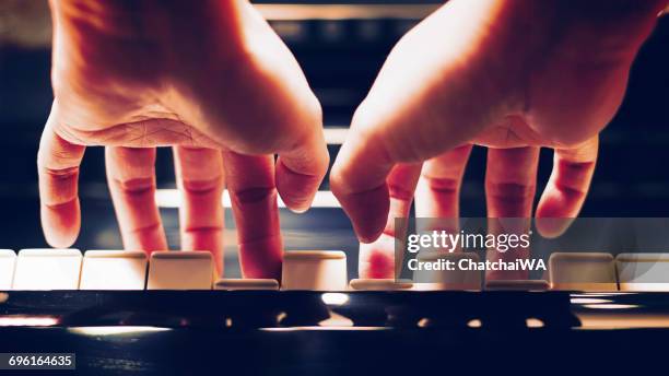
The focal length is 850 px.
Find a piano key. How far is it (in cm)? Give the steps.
Pixel: (47, 269)
Edge pixels: (14, 272), (80, 267)
Span in pixels = √((80 - 14)² + (272 - 267)²) = 66 px
True span ≈ 2.3 cm
Distance = focal length · true span / span in pixels = 850 · 2.3 / 66 = 29.6 cm
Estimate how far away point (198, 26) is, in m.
0.25
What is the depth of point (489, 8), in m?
0.25
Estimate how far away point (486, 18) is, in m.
0.25
